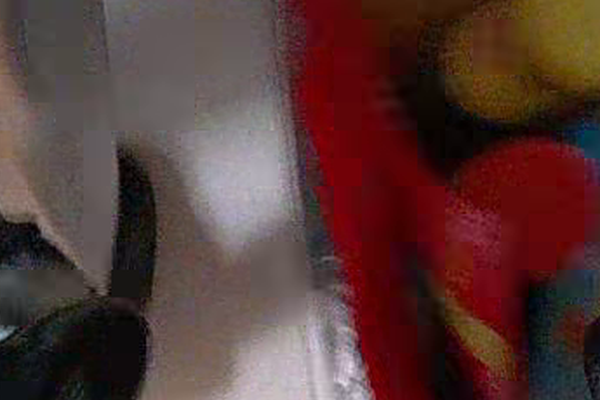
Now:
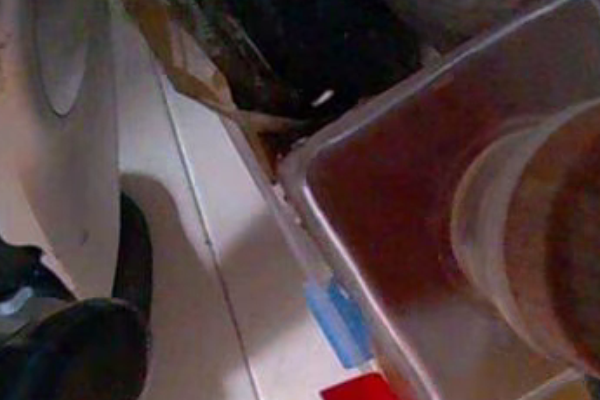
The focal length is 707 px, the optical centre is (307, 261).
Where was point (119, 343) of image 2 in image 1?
on the gripper
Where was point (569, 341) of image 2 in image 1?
on the gripper
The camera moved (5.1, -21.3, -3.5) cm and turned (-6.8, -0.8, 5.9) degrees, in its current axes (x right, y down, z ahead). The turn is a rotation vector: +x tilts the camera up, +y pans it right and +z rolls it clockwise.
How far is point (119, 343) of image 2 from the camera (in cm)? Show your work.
Match in image 1: it moves with the camera, so can't triangulate
Estimated depth ≈ 9.1 cm
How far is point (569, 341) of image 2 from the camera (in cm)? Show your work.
Match in image 1: it moves with the camera, so can't triangulate
Estimated depth ≈ 6.3 cm
